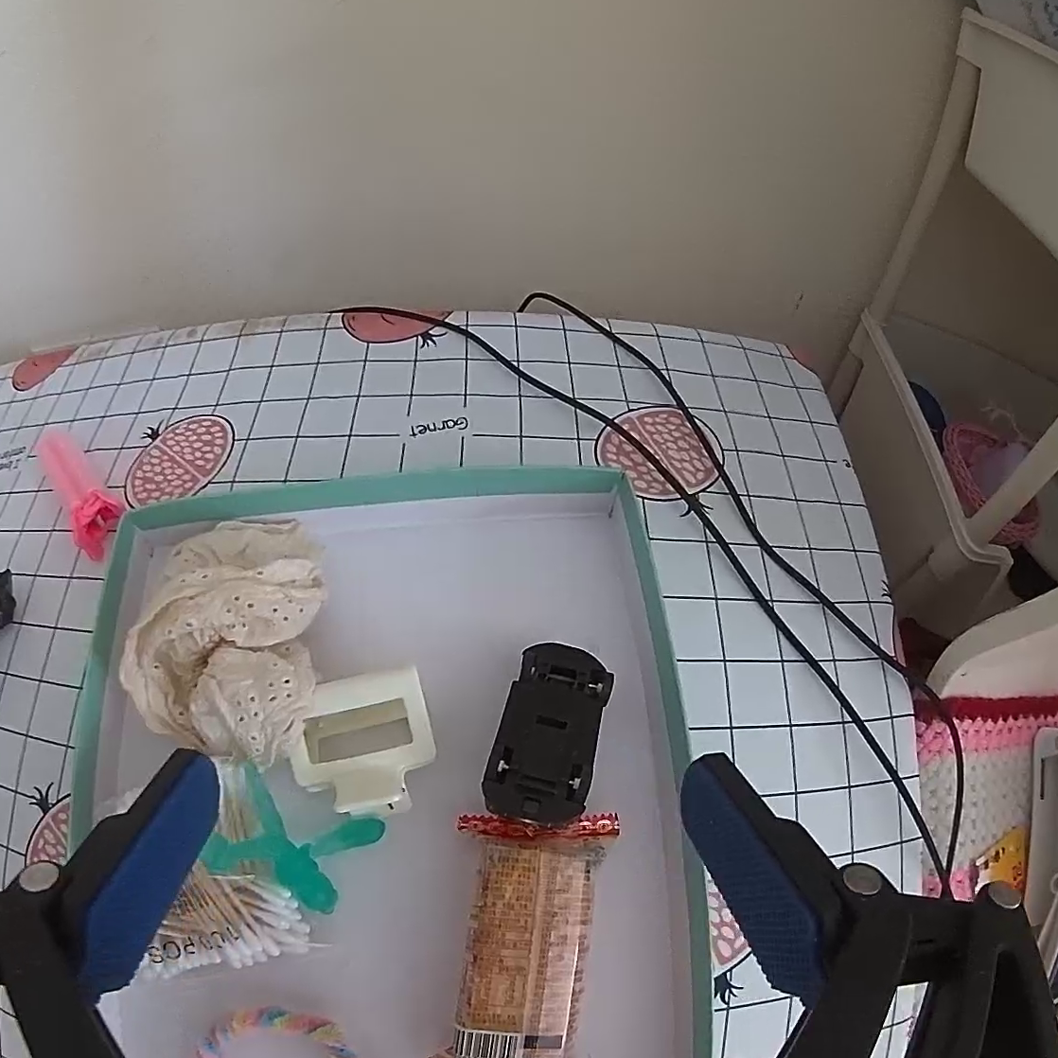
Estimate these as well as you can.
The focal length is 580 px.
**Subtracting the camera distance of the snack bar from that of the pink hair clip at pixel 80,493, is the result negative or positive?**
positive

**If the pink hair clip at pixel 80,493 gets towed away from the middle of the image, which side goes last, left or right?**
right

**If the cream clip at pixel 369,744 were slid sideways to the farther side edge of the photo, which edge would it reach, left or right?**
right

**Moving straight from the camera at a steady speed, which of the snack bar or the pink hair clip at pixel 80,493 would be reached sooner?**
the snack bar

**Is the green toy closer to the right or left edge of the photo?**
left

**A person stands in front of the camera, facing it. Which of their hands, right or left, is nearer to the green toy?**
right

